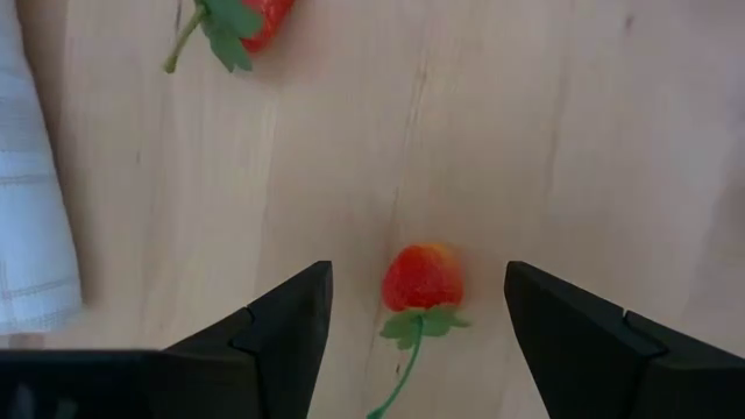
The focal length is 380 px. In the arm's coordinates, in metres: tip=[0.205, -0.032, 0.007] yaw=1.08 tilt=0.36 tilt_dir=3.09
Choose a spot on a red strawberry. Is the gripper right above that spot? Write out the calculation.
Red strawberry: pixel (421, 277)
Spot straight below the gripper: (413, 269)
Gap right in the image ≈ 0.003 m
Gap up in the image ≈ -0.003 m
Image right, in the arm's axes = (cos(yaw), sin(yaw)) = (cos(1.08), sin(1.08)) = (0.471, 0.882)
Image up, in the arm's axes = (-sin(yaw), cos(yaw)) = (-0.882, 0.471)
Move = gap right · image right + gap up · image up = 0.003 · (0.471, 0.882) + (-0.003) · (-0.882, 0.471) = (0.004, 0.001) m
Goal = tip + move = (0.205, -0.032) + (0.004, 0.001) = (0.209, -0.031) m
Length of the move = √(0.004² + 0.001²) = 0.004 m
Lined up (within 0.02 m)? 0.004 < 0.02, so yes
